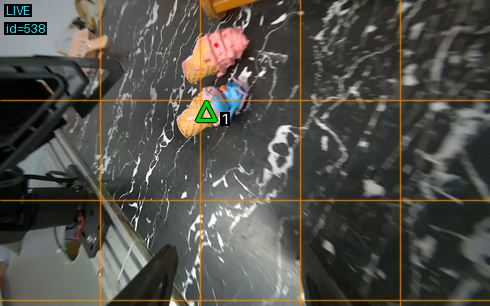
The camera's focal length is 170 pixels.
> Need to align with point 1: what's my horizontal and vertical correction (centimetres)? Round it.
left: 3, then up: 5
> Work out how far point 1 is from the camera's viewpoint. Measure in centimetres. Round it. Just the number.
16
